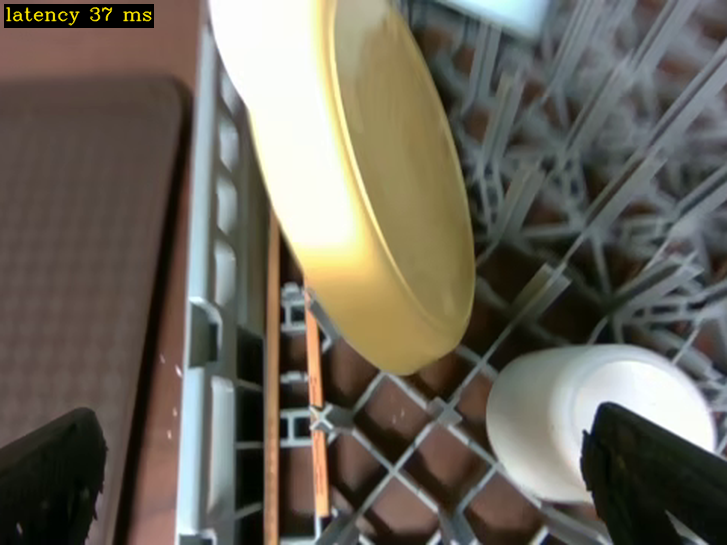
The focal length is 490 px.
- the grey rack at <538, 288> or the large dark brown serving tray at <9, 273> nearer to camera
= grey rack
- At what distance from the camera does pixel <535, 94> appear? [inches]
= 13.3
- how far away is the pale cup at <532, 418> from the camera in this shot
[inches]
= 8.0
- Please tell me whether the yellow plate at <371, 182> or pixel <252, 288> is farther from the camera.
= pixel <252, 288>
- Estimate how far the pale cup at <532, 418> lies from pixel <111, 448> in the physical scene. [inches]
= 9.8
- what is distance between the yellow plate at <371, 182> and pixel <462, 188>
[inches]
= 4.5
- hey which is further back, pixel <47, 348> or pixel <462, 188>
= pixel <47, 348>
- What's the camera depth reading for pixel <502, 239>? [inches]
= 12.0
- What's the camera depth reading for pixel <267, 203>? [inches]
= 12.7
